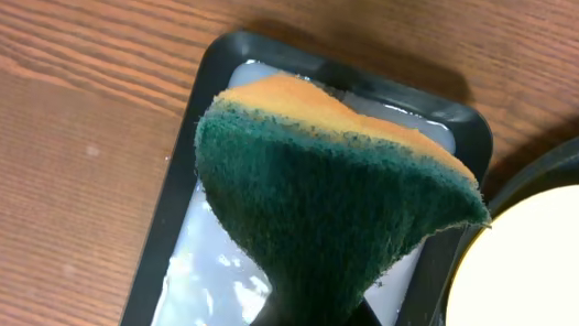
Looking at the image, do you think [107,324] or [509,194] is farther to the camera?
[107,324]

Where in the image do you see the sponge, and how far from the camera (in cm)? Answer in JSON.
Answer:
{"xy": [324, 202], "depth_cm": 6.8}

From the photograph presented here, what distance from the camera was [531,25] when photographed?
0.245 meters

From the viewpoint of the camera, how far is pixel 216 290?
26.6 centimetres

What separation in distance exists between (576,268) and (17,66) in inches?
17.10

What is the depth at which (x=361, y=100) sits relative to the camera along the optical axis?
25.2 centimetres

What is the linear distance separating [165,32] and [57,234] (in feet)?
0.555

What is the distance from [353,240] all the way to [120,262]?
0.831 ft

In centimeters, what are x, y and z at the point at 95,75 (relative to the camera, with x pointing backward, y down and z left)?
(-27.1, -6.4, 14.1)

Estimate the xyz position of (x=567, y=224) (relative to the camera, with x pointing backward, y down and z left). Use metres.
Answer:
(-0.241, 0.044, -0.200)

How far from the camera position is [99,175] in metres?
0.272

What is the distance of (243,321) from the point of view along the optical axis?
26.5 cm

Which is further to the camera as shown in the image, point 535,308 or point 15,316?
point 15,316

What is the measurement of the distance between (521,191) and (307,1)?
20.3 cm

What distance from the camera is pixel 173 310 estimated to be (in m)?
0.268

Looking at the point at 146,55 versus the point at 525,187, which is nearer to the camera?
the point at 525,187

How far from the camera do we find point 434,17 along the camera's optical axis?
0.820 feet

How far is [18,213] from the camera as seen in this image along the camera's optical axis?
27.8 centimetres
